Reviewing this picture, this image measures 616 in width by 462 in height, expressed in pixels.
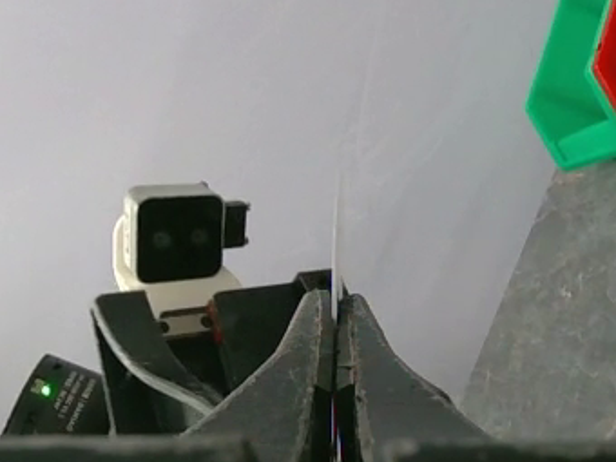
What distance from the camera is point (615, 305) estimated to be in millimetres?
498

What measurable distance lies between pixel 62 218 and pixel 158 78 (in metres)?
0.179

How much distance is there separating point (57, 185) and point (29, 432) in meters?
0.470

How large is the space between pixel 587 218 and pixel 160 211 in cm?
40.6

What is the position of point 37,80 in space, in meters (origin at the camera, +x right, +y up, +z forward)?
(-0.278, 0.155, 0.742)

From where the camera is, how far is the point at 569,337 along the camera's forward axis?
21.58 inches

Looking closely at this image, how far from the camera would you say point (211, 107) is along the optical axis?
75.3 cm

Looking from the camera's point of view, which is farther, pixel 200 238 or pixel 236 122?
pixel 236 122

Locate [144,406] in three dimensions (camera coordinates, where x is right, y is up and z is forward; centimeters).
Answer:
(-6.2, -6.6, 27.2)

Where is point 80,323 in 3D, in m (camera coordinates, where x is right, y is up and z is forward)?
(-0.244, -0.099, 0.776)

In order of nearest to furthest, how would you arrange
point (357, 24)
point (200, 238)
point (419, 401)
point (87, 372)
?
1. point (419, 401)
2. point (200, 238)
3. point (87, 372)
4. point (357, 24)

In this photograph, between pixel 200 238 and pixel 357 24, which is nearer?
pixel 200 238

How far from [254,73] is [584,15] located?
331 millimetres

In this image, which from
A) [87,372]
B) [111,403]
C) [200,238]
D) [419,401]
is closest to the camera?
[419,401]

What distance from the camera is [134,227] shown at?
0.319m

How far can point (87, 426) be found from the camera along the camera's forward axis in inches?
13.13

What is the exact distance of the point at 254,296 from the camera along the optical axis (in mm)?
323

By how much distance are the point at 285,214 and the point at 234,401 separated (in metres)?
0.683

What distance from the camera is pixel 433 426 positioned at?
81mm

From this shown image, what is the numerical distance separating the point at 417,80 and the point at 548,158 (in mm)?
164

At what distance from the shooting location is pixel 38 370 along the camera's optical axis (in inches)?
13.61

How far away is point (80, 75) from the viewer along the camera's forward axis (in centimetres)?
74.3

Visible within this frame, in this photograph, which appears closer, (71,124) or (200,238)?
(200,238)
